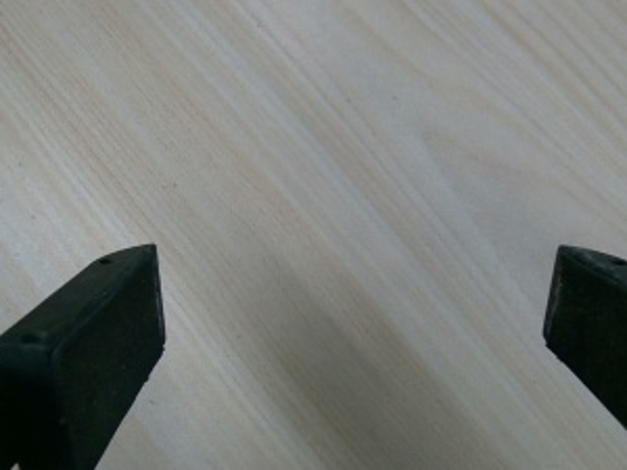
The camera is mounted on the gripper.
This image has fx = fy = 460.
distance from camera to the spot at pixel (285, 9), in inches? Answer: 6 inches
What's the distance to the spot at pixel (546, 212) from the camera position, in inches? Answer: 6 inches
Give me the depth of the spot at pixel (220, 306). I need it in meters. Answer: 0.15 meters
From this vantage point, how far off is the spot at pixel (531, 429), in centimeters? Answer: 14 centimeters
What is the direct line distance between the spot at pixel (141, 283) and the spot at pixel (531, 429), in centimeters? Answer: 13 centimeters
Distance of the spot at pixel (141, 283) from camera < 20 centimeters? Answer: Yep
